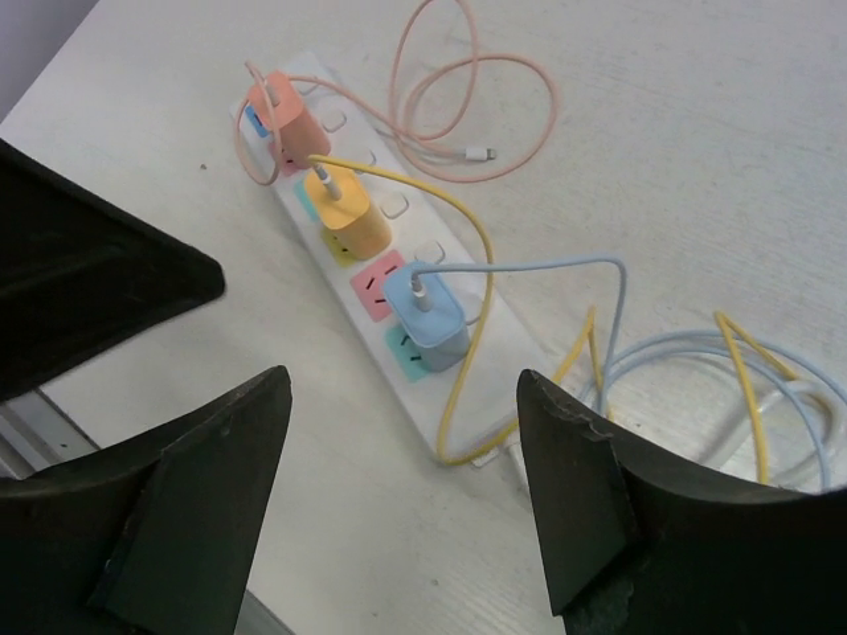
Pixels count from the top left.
Which way the yellow plug at (351, 217) moves to reach the white power strip at (507, 351), left or right in the image: right.
Side of the light blue plug at (437, 330) the gripper is on (as seen in the image): left
the on-screen vertical direction for getting the light blue plug at (437, 330) to the yellow plug at (351, 217) is up
The answer for where the yellow plug at (351, 217) is vertically in the image relative to the white power strip at (507, 351) is up.
